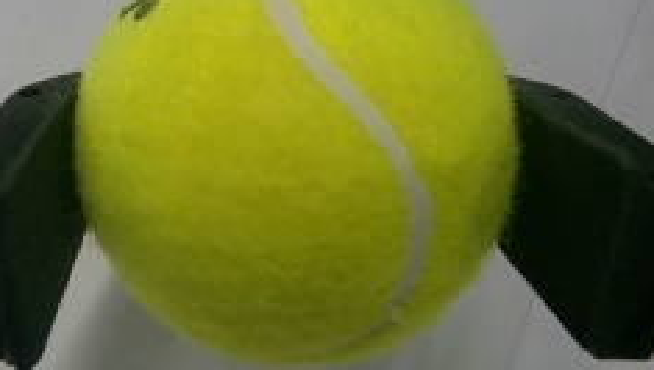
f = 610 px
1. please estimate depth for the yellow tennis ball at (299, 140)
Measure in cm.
That's 6.1cm.
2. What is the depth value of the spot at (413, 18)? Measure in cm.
6.7cm.
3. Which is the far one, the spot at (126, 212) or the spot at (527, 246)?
The more distant is the spot at (527, 246).
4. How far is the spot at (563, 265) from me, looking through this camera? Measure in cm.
I'd estimate 9.3cm.
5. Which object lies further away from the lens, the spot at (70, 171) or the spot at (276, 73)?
The spot at (70, 171) is further.
